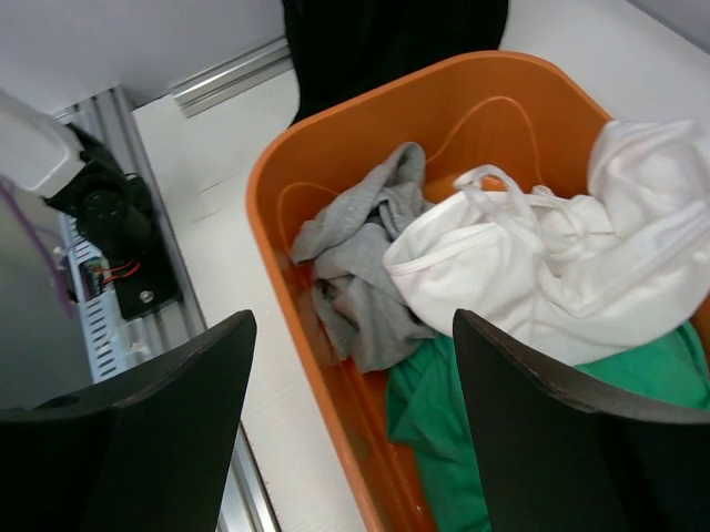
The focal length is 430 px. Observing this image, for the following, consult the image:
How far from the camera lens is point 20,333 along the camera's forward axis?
49.6 cm

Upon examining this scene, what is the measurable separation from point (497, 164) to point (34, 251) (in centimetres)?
57.4

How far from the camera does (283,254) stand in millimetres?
348

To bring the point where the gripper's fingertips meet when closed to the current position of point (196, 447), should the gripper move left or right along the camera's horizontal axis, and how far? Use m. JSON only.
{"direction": "left", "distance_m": 0.035}

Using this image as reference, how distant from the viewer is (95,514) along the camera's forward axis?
0.066m

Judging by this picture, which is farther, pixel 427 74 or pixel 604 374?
pixel 427 74

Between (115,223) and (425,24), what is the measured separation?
0.409 meters

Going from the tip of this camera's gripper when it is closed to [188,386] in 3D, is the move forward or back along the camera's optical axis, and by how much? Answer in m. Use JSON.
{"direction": "back", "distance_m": 0.056}

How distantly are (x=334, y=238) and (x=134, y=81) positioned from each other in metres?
0.548

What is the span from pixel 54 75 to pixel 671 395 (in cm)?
82.3

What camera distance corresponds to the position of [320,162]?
387 millimetres

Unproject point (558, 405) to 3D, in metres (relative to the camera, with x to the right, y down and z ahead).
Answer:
(0.035, 0.023, 0.074)

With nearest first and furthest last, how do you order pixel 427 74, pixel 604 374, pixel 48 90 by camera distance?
pixel 604 374
pixel 427 74
pixel 48 90

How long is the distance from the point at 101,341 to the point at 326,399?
350 millimetres

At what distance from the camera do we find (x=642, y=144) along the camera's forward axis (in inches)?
11.62

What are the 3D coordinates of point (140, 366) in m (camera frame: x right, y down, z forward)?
(-0.049, 0.021, 0.097)

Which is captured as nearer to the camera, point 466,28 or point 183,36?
point 466,28

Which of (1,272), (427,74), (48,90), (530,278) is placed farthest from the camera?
(48,90)

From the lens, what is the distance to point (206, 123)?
0.613m

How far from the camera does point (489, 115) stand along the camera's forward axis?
0.407 metres

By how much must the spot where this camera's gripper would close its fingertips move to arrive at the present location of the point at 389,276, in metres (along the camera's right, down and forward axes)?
(0.026, -0.014, 0.164)

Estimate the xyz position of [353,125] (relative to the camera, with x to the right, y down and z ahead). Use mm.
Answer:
(-3, -125, 371)

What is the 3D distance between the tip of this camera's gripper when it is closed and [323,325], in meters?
0.229

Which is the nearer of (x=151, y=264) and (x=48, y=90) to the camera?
(x=151, y=264)

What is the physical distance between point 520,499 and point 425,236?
0.247 metres

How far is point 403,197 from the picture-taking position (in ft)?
1.188

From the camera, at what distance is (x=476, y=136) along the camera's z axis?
1.417ft
